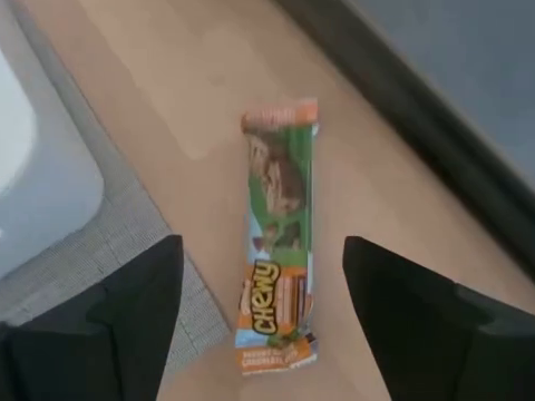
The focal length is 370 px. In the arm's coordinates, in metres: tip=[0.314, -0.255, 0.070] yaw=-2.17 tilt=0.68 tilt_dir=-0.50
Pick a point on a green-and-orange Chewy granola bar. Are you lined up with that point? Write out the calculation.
Green-and-orange Chewy granola bar: at (279, 262)
Going straight down, the gripper lands at: (262, 285)
Gap right in the image ~ 0.009 m
Gap up in the image ~ 0.011 m
Image right, in the arm's axes = (cos(yaw), sin(yaw)) = (cos(-2.17), sin(-2.17)) = (-0.564, -0.826)
Image up, in the arm's axes = (-sin(yaw), cos(yaw)) = (0.826, -0.564)
Move = gap right * image right + gap up * image up = 0.009 * (-0.564, -0.826) + 0.011 * (0.826, -0.564) = (0.004, -0.014) m
Target = tip + move = (0.314, -0.255) + (0.004, -0.014) = (0.318, -0.269) m
Distance to move = sqrt(0.004**2 + (-0.014)**2) = 0.015 m
Lined up (within 0.02 m)? 0.015 < 0.02, so yes
